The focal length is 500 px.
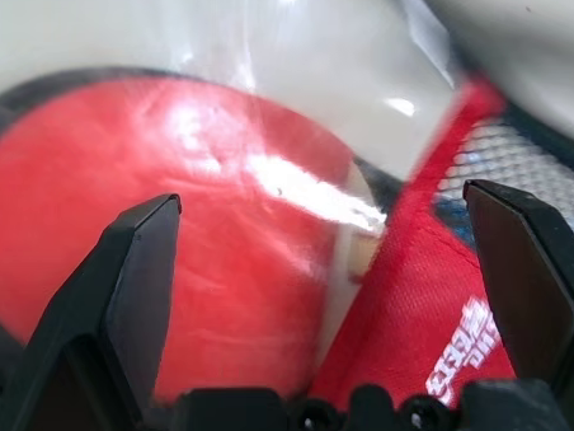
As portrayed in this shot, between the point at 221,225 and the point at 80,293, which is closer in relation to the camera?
the point at 80,293

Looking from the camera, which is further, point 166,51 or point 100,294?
point 166,51

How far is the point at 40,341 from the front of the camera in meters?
0.08

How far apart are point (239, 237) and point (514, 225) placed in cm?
12.3

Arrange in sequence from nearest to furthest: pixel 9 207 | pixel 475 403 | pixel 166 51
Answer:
1. pixel 475 403
2. pixel 9 207
3. pixel 166 51

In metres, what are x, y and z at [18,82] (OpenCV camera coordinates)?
(-0.121, -0.060, 0.221)

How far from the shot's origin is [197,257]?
195 millimetres

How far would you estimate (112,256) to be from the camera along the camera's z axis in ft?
0.30

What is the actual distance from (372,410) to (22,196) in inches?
6.74

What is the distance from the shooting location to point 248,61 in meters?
0.27

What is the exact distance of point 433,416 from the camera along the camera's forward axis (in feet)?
0.21

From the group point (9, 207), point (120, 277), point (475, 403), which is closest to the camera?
point (475, 403)

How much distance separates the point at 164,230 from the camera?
114 mm

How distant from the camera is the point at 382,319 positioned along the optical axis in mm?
189

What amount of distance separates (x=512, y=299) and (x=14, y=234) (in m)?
0.17

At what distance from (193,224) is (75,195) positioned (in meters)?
0.05

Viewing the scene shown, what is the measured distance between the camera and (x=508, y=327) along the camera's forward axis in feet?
0.33

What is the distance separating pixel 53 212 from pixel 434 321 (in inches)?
5.86

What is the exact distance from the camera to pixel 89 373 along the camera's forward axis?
0.263 ft

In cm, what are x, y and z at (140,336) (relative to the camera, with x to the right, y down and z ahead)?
(-2.7, 2.2, 9.4)

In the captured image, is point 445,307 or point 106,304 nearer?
point 106,304

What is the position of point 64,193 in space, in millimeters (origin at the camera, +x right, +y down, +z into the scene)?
(-86, -8, 194)

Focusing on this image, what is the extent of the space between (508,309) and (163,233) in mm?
74
